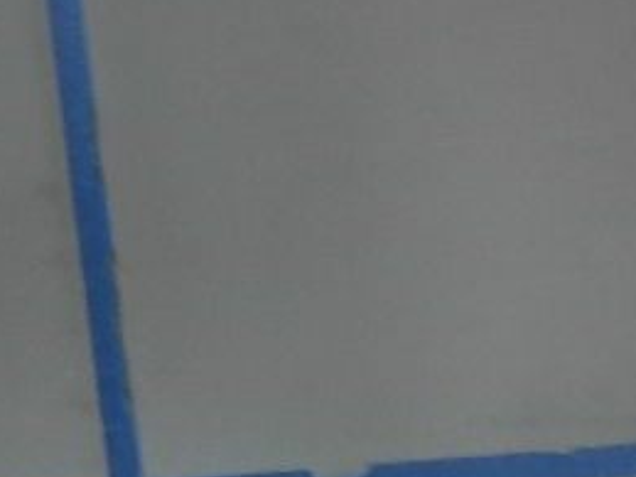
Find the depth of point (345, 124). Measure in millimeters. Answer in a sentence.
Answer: Point (345, 124) is at a depth of 316 mm.
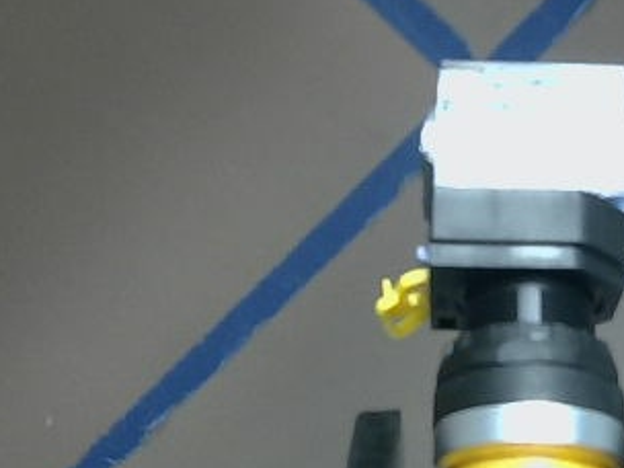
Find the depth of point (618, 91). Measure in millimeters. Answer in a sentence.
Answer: Point (618, 91) is at a depth of 155 mm.
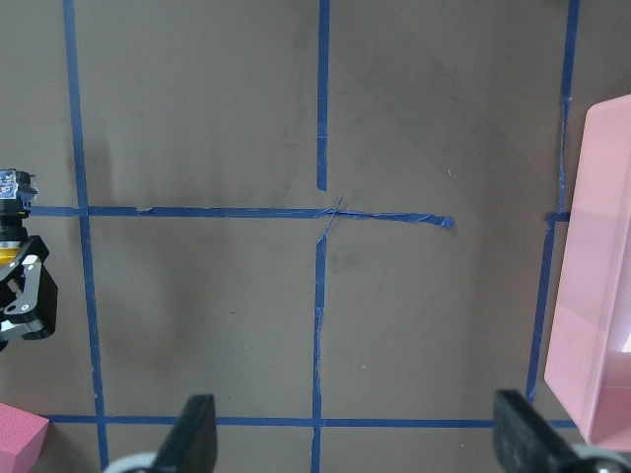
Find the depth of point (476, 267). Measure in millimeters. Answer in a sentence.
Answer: Point (476, 267) is at a depth of 477 mm.
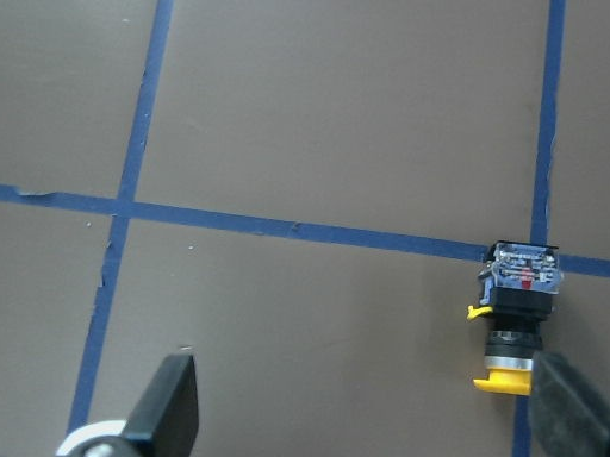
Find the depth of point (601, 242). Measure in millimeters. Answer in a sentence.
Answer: Point (601, 242) is at a depth of 313 mm.
